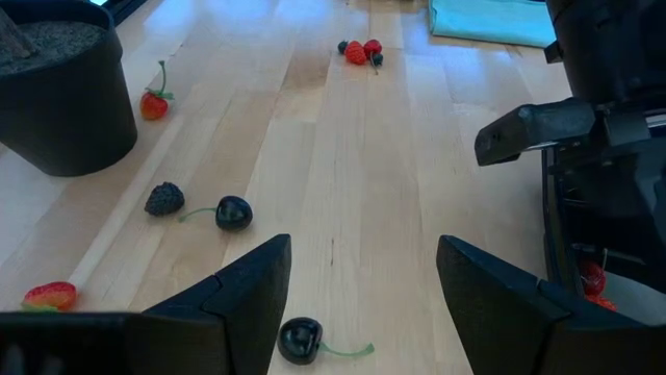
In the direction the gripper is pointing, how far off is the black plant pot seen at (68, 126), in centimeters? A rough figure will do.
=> 14
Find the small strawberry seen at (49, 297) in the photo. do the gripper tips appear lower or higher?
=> higher
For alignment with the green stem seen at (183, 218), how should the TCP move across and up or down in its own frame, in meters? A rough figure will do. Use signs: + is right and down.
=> (-0.12, 0.05)
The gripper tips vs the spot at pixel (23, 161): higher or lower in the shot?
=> lower
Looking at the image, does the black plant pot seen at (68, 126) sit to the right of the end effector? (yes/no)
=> no
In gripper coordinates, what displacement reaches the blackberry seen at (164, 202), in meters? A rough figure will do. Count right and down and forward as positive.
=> (-0.13, 0.03, 0.13)
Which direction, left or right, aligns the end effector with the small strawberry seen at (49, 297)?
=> left
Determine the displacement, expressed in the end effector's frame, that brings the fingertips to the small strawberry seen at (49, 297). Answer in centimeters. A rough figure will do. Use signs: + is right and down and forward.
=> (-17, 7, 6)
